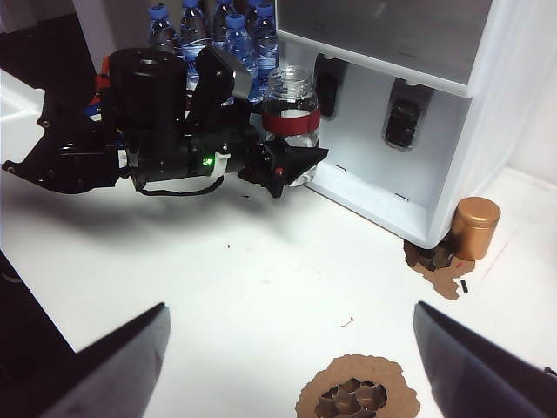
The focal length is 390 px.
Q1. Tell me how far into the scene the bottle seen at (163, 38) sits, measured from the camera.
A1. 75.6 centimetres

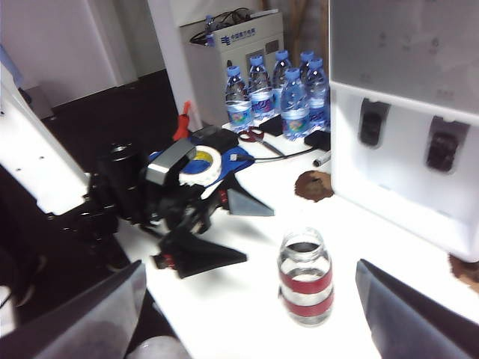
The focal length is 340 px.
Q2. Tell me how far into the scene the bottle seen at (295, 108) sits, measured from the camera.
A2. 79.5 centimetres

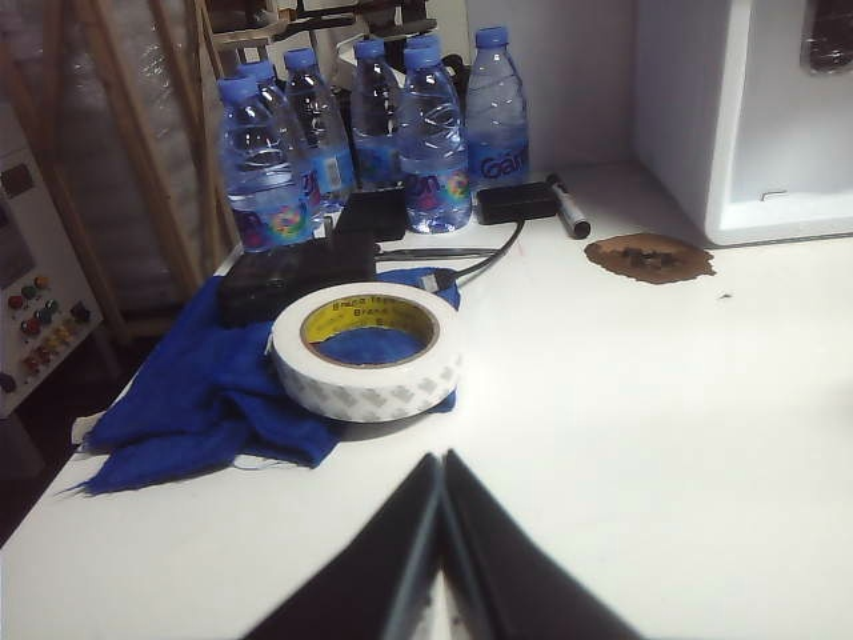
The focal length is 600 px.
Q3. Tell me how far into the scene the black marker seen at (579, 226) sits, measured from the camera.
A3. 54.3 centimetres

